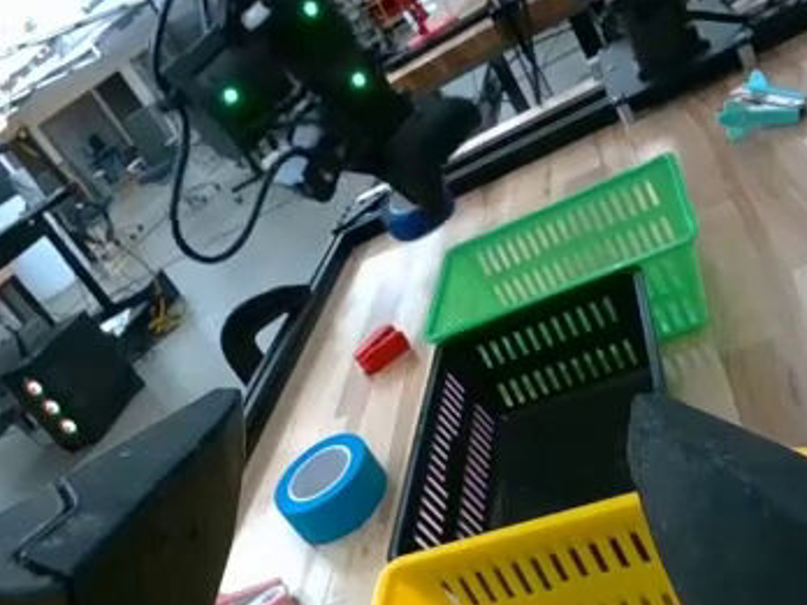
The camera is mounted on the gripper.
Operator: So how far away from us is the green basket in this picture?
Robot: 0.459 meters.
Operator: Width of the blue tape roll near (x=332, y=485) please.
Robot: 0.058 meters.
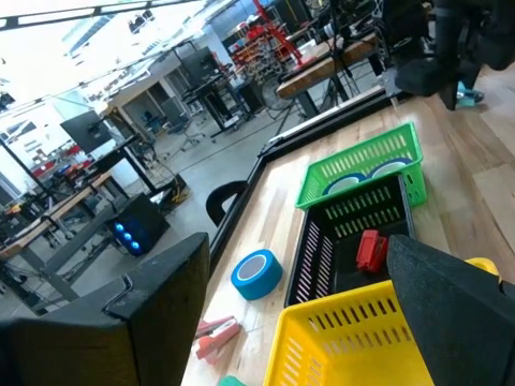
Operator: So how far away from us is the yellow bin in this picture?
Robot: 0.272 meters.
